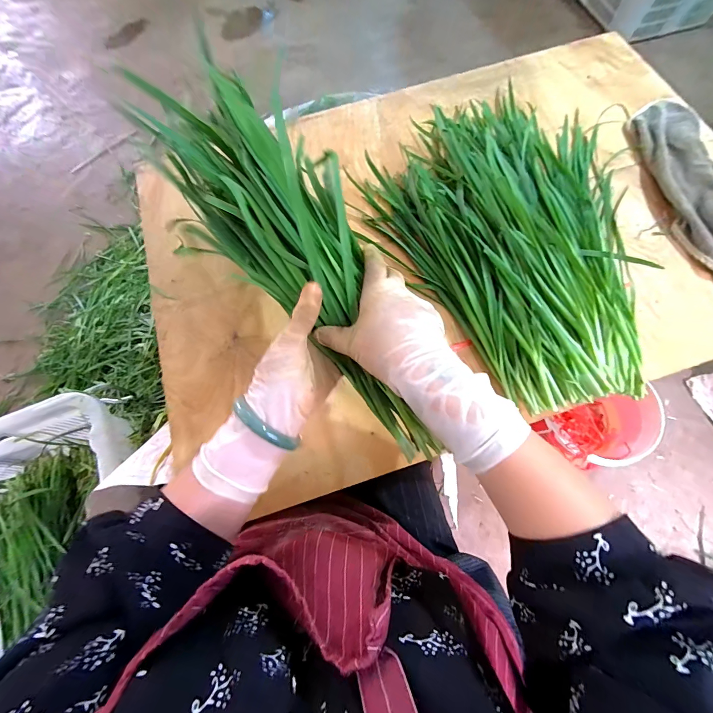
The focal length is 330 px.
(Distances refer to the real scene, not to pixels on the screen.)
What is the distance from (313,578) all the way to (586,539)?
182mm

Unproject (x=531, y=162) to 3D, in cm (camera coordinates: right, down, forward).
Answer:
(26.3, -29.1, 49.6)

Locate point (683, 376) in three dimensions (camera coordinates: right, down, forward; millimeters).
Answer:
(946, 57, 955)

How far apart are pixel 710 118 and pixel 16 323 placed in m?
2.711

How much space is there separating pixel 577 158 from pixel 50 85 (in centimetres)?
231.0

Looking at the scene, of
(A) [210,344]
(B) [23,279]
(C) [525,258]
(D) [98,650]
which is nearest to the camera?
(D) [98,650]

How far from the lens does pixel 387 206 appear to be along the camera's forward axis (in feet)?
1.685

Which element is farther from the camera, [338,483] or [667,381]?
[667,381]

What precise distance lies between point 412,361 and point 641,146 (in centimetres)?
60.5

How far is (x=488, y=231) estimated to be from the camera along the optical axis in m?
0.433

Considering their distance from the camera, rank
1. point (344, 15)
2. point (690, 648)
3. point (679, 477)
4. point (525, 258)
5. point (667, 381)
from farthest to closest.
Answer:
1. point (344, 15)
2. point (667, 381)
3. point (679, 477)
4. point (525, 258)
5. point (690, 648)

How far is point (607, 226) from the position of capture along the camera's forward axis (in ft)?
1.582

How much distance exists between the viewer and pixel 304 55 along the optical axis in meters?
1.679

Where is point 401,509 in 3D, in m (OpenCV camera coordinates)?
(0.056, 0.188, 0.404)

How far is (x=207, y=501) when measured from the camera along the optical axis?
0.884 ft

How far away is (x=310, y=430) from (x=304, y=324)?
0.605 ft

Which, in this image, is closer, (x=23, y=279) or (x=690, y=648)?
(x=690, y=648)

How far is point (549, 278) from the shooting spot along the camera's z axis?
1.322ft

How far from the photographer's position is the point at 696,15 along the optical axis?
1.402 metres

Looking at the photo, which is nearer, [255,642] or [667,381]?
[255,642]

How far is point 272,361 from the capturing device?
272mm

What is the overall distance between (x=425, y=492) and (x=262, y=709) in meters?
0.300

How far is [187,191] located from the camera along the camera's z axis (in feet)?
1.102
